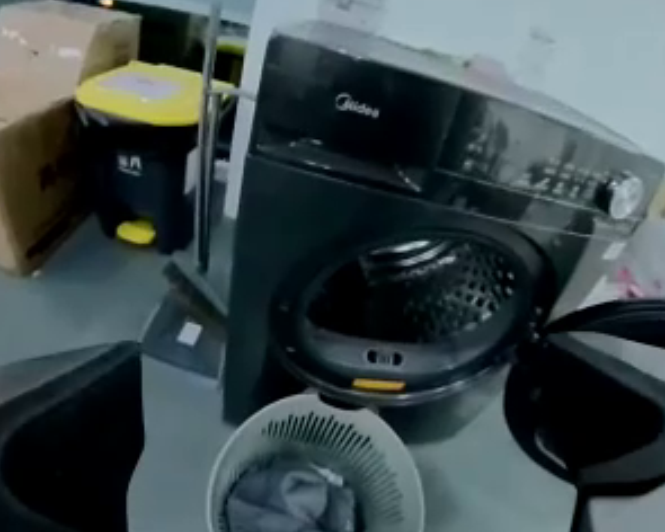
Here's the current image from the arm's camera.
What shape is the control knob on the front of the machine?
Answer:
Round, like a dial
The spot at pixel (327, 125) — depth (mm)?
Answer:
326
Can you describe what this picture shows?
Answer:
A dark front-loading Midea machine stands with its door open behind a pale basket holding grey fabric, with a yellow-lidded bin and a cardboard box off to the left.
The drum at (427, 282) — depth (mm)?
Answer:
780
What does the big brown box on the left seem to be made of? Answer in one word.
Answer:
Cardboard
